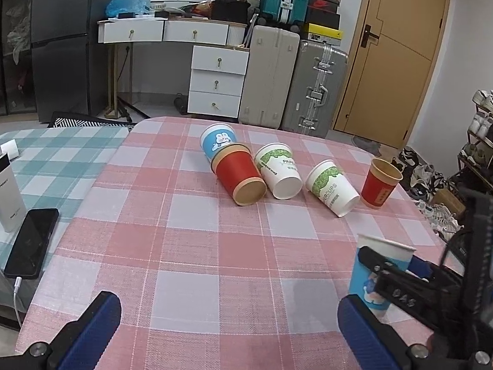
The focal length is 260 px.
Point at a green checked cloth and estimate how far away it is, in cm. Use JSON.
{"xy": [57, 166], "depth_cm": 57.6}
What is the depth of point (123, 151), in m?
0.495
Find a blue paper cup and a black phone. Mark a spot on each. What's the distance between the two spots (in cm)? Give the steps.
Blue paper cup: at (219, 135), depth ≈ 45.9 cm
Black phone: at (29, 249), depth ≈ 36.4 cm
Gap in the image plane ≈ 39.9 cm
Depth gap = 45.9 − 36.4 = 9.5 cm
Distance = √(gap in the image plane² + depth gap²) = √(39.9² + 9.5²) = 41.0 cm
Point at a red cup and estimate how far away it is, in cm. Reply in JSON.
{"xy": [384, 175], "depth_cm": 42.0}
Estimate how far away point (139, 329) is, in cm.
24.0
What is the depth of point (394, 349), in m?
0.067
